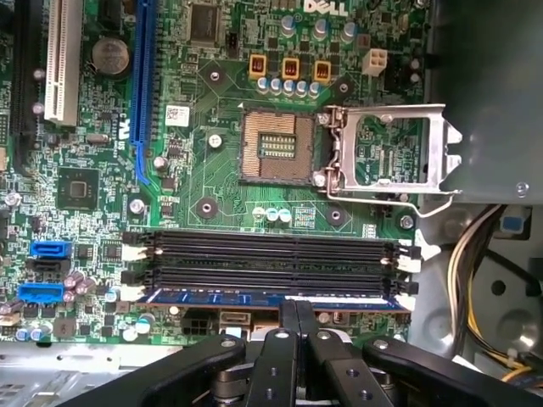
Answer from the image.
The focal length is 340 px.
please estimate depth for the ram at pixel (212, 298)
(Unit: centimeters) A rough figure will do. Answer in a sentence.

The range from the camera to the ram at pixel (212, 298) is 18 centimeters.

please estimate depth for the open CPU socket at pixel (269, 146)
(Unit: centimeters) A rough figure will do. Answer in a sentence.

The range from the camera to the open CPU socket at pixel (269, 146) is 19 centimeters.

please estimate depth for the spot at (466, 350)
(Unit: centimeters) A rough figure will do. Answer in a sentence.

The range from the camera to the spot at (466, 350) is 21 centimeters.

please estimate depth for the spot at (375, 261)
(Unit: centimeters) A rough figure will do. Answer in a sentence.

The range from the camera to the spot at (375, 261) is 19 centimeters.

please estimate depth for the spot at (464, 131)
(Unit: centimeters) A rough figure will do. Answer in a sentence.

The range from the camera to the spot at (464, 131) is 17 centimeters.

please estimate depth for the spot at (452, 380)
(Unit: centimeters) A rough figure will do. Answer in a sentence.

The range from the camera to the spot at (452, 380) is 9 centimeters.

